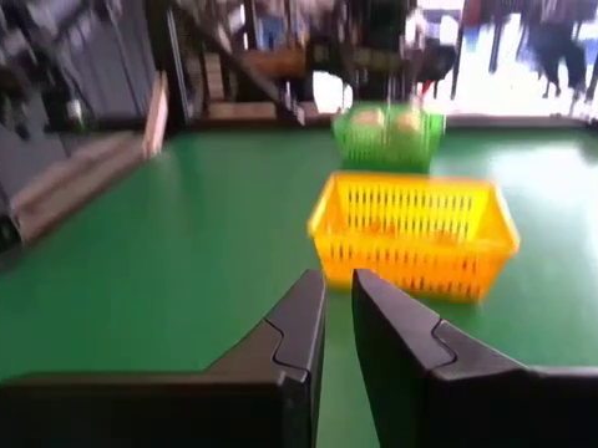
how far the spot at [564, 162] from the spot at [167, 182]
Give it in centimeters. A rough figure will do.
55 centimeters

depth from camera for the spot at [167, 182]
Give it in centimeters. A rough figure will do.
56 centimeters

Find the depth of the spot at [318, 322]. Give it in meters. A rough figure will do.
0.08 meters

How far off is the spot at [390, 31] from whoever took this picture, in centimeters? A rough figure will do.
50 centimeters

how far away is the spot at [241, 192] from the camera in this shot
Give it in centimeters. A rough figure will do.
52 centimeters

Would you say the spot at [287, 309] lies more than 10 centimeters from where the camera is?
No

